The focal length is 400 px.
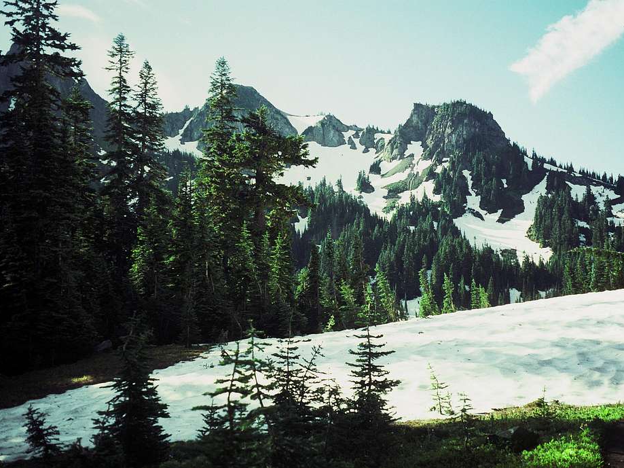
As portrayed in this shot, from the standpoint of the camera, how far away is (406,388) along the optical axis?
1621 cm

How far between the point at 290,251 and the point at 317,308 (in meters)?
6.13

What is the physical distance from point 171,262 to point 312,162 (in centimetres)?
1301

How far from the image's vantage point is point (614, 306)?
23.3 m

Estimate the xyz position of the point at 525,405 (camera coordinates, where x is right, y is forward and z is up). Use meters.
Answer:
(7.58, 14.26, -6.11)

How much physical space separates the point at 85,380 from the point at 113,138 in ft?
75.1

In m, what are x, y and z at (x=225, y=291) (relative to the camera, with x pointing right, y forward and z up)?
(-6.31, 29.20, -4.21)

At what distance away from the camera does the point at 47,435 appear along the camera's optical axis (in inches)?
324

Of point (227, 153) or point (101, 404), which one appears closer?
point (101, 404)

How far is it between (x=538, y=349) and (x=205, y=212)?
2408 centimetres

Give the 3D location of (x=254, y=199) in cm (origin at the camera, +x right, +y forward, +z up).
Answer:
(-433, 2996, 259)

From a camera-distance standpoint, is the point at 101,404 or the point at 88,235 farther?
the point at 88,235

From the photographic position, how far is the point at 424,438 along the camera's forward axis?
11.4m

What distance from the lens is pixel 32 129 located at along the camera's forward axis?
2206 cm

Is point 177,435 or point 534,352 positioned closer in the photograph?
point 177,435

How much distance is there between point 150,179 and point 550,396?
103 ft

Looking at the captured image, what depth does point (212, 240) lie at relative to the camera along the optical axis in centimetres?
2870

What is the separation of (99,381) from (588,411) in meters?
17.9

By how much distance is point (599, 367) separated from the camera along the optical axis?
1641 centimetres

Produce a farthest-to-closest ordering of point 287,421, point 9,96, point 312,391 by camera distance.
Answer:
point 9,96 → point 312,391 → point 287,421

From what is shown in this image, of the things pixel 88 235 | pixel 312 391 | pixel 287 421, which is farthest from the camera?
pixel 88 235

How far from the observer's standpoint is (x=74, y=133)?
100 ft

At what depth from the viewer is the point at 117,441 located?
309 inches
